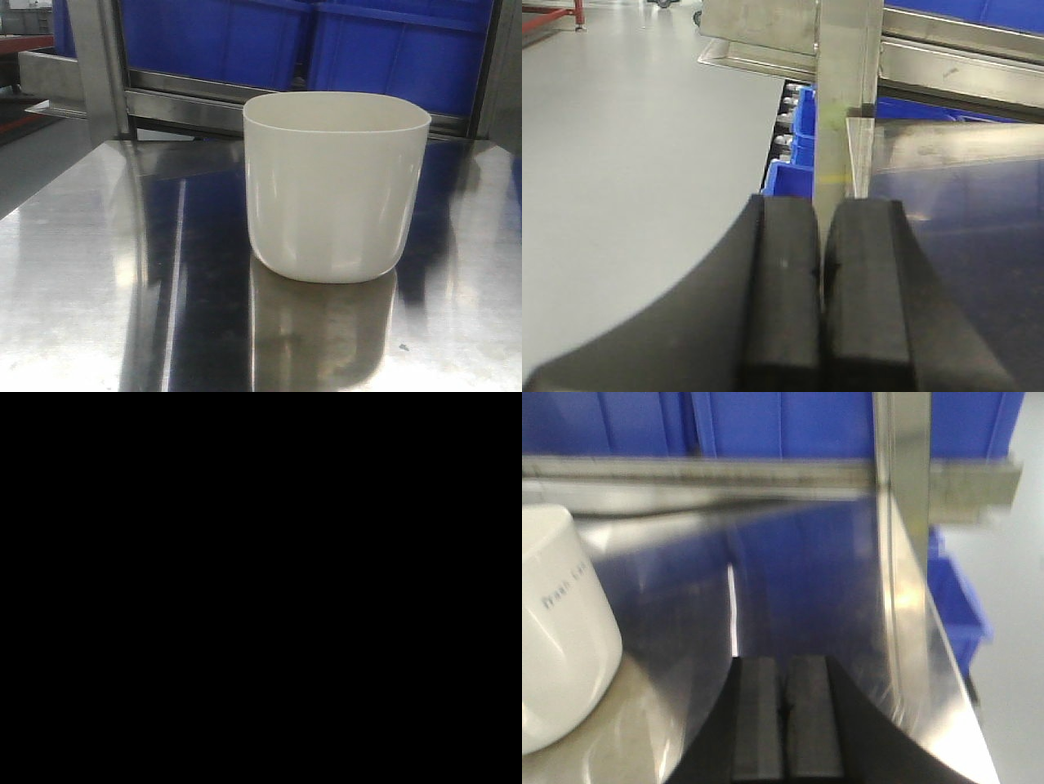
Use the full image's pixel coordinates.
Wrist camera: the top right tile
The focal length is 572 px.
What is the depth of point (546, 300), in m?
1.33
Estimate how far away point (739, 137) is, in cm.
226.2
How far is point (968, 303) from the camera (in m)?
0.30
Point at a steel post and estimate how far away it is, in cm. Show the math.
Pixel: (855, 11)
Edge pixels: (817, 53), (878, 56)
Size in pixels = sqrt((878 - 817)**2 + (56 - 53)**2) = 61 px
True size ~ 6.1 cm
Distance = focal length * true size / size in pixels = 572 * 6.1 / 61 = 57.2 cm
